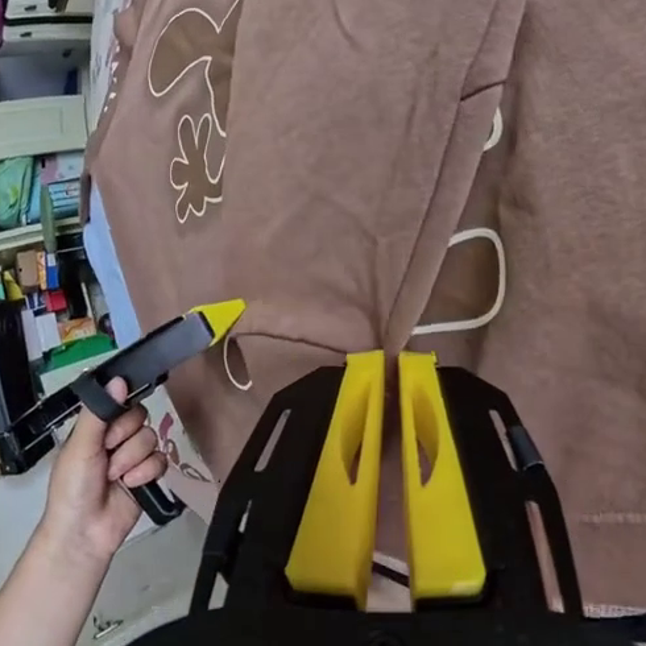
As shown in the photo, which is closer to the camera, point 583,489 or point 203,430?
point 583,489

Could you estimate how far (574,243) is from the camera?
15.7cm

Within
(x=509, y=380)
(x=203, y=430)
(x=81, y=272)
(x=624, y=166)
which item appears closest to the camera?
(x=624, y=166)

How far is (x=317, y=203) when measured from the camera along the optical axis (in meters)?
0.258

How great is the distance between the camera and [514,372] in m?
0.191

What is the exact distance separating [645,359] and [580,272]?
57 millimetres

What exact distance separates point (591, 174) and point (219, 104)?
0.355 m

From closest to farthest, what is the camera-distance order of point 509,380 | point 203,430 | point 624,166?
1. point 624,166
2. point 509,380
3. point 203,430

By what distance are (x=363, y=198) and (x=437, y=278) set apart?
0.070 m

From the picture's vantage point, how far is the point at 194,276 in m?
0.455

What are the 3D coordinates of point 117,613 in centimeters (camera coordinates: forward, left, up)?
(208.8, 168.9, -209.4)

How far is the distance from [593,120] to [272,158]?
219mm

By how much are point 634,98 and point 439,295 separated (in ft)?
0.516

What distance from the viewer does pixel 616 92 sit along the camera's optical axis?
12.5 cm

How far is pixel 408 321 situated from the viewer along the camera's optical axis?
224mm

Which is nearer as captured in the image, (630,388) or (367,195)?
(630,388)

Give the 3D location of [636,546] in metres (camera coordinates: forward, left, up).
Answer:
(0.150, -0.194, -0.138)

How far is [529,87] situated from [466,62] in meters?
0.036

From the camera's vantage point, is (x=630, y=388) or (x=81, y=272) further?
(x=81, y=272)

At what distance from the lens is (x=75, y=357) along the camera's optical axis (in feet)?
8.980

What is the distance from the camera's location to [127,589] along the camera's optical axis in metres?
2.356

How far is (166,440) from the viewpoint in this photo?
2.827 feet

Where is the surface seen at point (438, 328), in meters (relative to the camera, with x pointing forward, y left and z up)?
(0.224, -0.071, -0.003)
